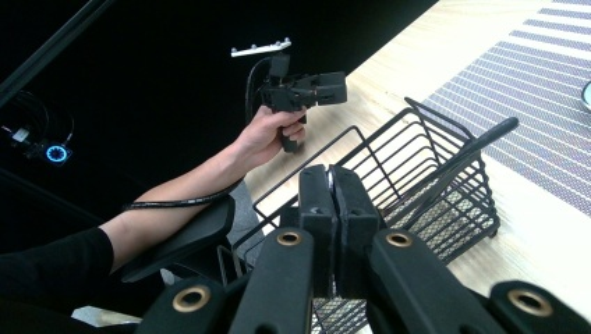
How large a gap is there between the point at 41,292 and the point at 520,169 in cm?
56.2

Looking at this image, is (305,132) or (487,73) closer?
(487,73)

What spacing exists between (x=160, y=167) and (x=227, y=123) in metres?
0.340

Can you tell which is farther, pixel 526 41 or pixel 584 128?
pixel 526 41

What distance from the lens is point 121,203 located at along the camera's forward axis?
4.140 feet

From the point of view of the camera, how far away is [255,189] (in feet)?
1.722

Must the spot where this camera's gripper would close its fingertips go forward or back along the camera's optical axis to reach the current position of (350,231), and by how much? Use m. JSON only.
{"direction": "back", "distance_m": 0.036}

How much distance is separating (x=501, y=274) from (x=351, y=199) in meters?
0.253

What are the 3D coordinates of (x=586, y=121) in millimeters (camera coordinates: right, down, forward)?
(284, -44, 294)

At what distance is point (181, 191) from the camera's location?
0.481 metres

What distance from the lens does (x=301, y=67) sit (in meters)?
1.190

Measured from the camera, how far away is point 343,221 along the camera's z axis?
0.078 metres

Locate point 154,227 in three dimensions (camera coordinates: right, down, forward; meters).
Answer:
(-0.225, 0.097, 0.482)

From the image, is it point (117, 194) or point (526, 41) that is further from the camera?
point (117, 194)

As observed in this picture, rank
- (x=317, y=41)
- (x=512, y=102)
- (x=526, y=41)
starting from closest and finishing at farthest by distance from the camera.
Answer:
(x=512, y=102) → (x=526, y=41) → (x=317, y=41)

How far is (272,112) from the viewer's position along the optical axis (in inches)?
18.31

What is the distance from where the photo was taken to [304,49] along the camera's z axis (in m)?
1.150

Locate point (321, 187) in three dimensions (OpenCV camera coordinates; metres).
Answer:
(0.008, 0.006, 0.094)

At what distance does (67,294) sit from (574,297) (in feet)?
1.774

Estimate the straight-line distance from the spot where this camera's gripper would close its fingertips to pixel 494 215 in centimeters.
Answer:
21.8

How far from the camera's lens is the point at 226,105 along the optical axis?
1.185m

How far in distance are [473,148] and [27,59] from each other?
44.19 inches

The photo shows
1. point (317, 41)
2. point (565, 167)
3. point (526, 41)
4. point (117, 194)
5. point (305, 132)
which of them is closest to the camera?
point (565, 167)

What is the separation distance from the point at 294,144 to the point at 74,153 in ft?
3.301

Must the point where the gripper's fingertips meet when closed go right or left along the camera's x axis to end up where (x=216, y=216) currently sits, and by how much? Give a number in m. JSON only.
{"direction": "left", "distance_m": 0.133}

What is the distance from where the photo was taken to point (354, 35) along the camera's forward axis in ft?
3.876

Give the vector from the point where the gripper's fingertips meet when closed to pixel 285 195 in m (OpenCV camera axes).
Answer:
(-0.025, 0.038, 0.361)
